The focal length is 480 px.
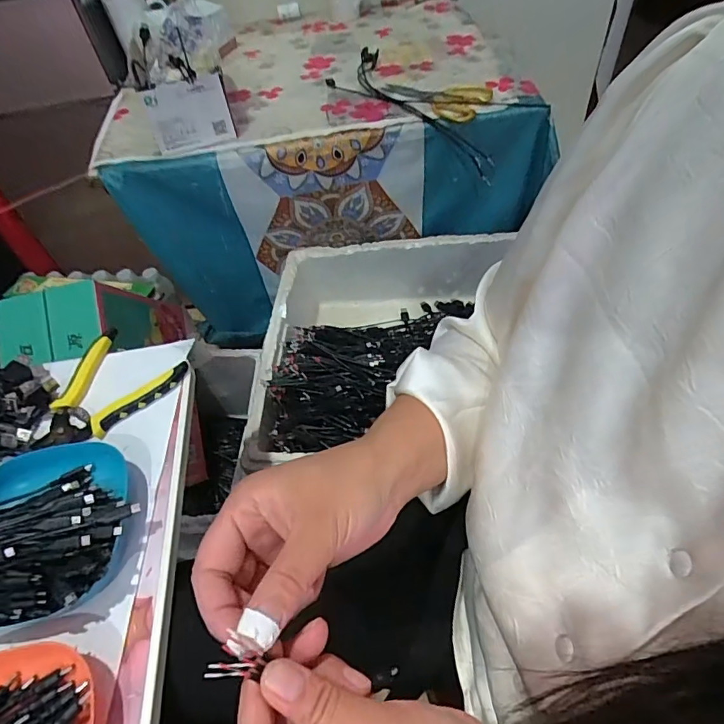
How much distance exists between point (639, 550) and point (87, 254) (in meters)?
1.46

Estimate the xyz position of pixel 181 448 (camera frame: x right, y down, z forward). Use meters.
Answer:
(-0.167, 0.079, 0.444)

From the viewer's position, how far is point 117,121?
32.60 inches

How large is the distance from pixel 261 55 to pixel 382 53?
0.24 meters

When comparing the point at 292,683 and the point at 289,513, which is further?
the point at 289,513

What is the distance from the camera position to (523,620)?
256 mm

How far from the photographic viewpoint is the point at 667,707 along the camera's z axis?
7.58 inches

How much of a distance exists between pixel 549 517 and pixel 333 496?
4.58 inches

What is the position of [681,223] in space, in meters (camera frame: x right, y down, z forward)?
(0.138, -0.060, 0.208)

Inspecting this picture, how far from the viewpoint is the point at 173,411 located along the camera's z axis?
1.502ft

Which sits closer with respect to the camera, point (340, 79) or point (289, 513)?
point (289, 513)

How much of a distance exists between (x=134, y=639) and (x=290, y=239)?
69.8 centimetres

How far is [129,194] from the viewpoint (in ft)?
2.44

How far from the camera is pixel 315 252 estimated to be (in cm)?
89.5

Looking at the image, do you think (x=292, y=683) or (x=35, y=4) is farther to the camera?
(x=35, y=4)

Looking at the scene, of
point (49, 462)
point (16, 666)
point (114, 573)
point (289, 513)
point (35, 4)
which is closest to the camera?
point (289, 513)

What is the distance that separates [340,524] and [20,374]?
0.42 meters

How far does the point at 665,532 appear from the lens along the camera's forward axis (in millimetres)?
213

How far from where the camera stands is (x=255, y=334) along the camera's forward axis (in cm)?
101.1

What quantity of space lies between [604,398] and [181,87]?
70.5cm

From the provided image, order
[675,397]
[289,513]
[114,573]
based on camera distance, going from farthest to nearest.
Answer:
[114,573] > [289,513] > [675,397]

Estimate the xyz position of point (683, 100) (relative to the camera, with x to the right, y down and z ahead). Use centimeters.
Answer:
(13.7, -11.1, 20.5)

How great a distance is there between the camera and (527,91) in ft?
2.50
